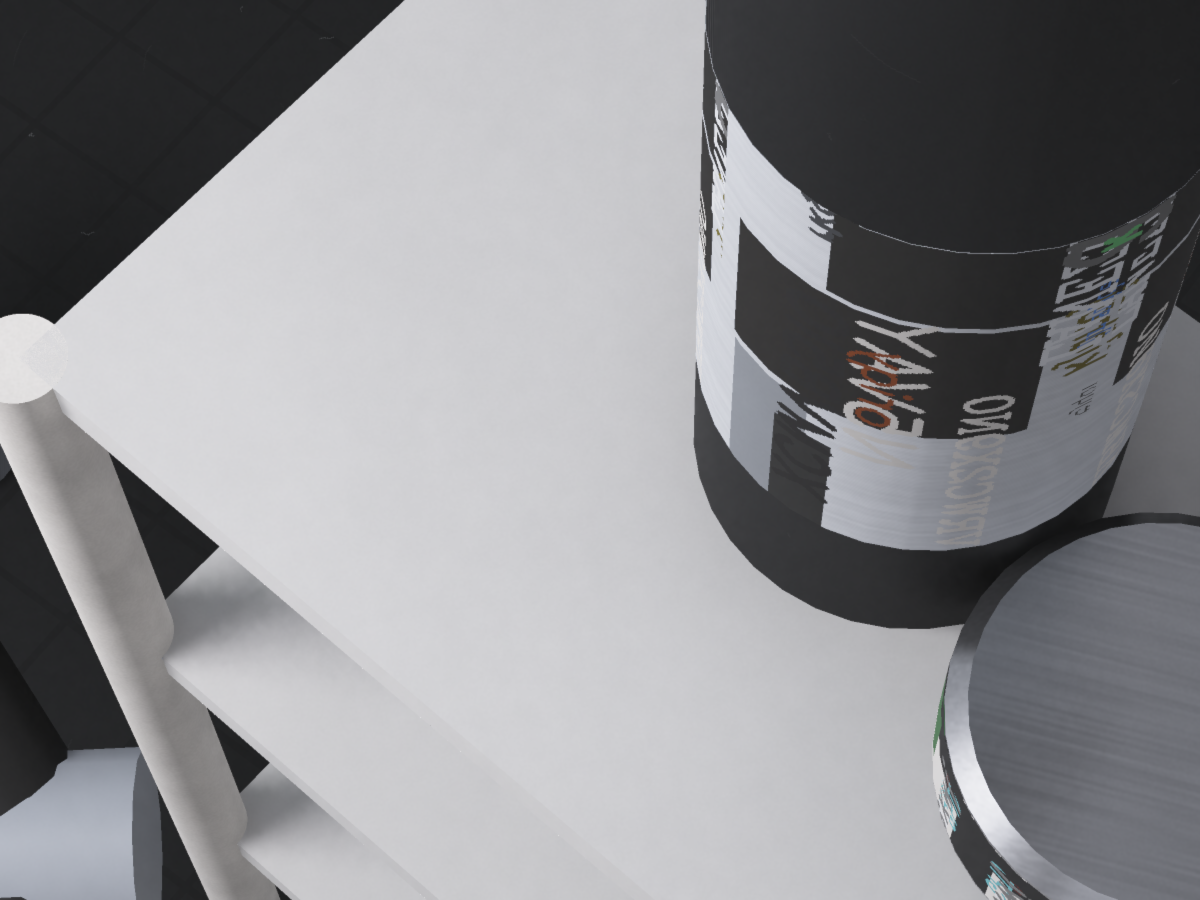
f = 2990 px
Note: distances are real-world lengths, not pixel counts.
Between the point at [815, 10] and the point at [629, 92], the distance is 23.7 centimeters.
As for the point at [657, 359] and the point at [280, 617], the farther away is the point at [280, 617].
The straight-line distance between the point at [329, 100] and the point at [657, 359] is 9.6 centimeters.
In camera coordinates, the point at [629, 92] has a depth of 65.7 centimeters.
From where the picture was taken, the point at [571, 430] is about 62.2 centimeters away.
